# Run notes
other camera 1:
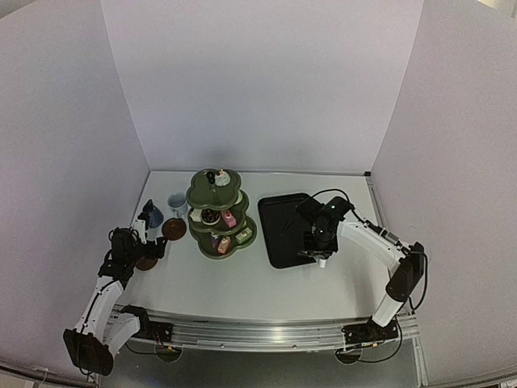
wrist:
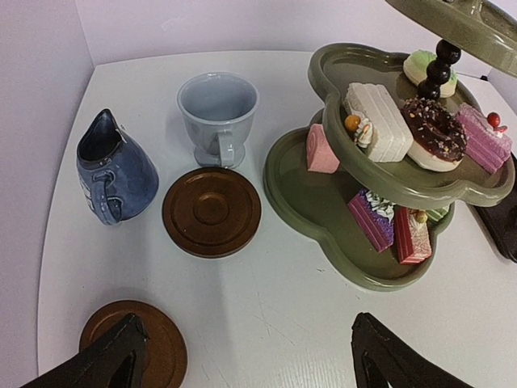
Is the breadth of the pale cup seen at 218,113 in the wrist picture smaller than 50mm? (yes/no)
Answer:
No
